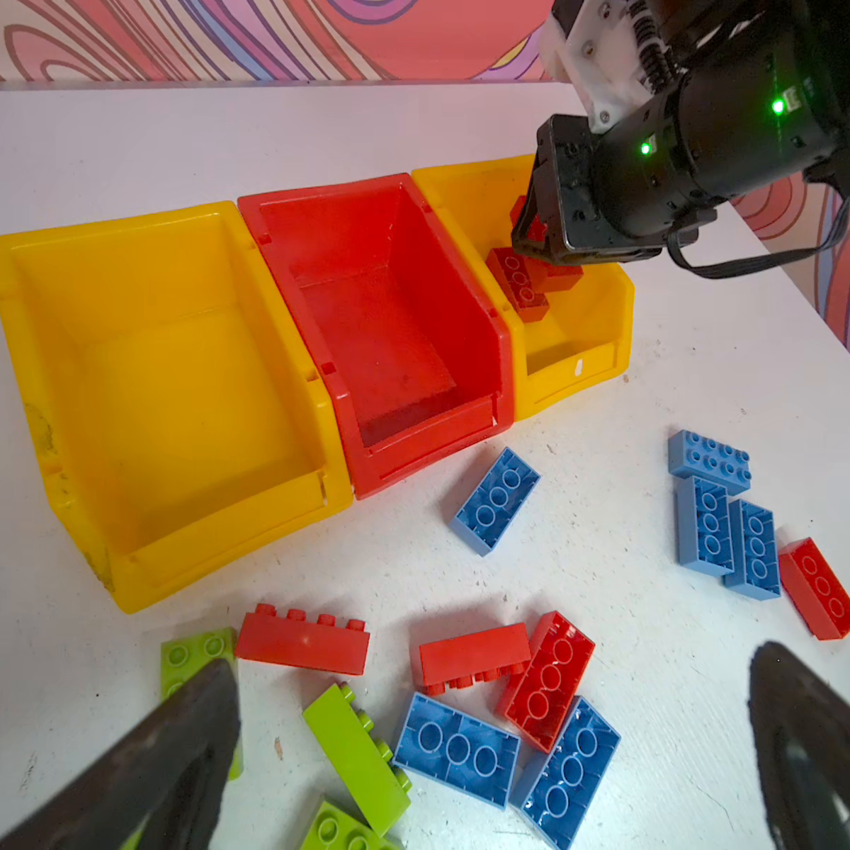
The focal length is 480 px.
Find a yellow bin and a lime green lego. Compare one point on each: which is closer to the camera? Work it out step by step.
Yellow bin: pixel (178, 405), depth ≈ 30.2 cm
Lime green lego: pixel (376, 783), depth ≈ 22.7 cm
Comparison: 22.7 < 30.2
Answer: lime green lego
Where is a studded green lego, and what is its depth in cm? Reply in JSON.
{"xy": [188, 653], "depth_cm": 23.5}
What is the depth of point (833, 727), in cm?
7.4
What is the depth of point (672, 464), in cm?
39.7
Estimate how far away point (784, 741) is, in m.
0.082
